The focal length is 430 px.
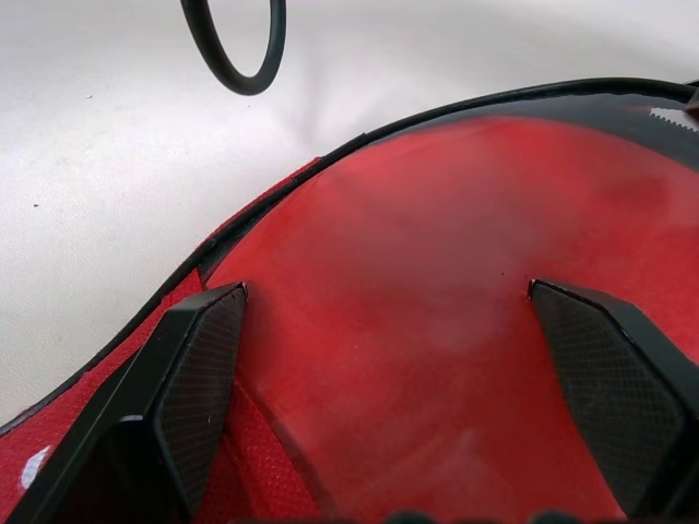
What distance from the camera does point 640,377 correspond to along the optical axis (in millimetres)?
65

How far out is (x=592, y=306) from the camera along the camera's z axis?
0.249 feet

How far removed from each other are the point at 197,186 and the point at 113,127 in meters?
0.04

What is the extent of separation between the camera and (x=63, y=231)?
12.8 cm

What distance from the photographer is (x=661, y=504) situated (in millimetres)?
62

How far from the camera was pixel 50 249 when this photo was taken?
0.12m

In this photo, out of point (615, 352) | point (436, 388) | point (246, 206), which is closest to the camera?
point (615, 352)

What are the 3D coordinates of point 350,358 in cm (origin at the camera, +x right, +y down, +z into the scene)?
(0.1, 2.1, 9.4)

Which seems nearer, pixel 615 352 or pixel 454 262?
pixel 615 352

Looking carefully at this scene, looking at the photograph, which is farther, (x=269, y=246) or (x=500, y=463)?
(x=269, y=246)

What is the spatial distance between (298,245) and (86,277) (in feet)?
0.20

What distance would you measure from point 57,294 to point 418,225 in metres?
0.10

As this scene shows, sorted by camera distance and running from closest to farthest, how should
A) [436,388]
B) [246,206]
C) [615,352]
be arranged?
[615,352] → [436,388] → [246,206]

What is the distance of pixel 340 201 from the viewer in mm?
114

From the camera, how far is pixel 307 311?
0.331ft

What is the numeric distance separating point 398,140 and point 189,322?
8.2cm

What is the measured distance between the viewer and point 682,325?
0.09m

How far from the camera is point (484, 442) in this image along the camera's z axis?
0.272ft

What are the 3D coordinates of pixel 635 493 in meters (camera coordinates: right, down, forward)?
(0.045, 0.036, 0.067)

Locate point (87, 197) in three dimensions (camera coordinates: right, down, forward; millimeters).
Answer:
(-81, -21, 135)

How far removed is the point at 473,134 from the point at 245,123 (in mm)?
77

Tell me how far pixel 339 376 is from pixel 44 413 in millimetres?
60

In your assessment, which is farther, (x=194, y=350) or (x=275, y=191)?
(x=275, y=191)
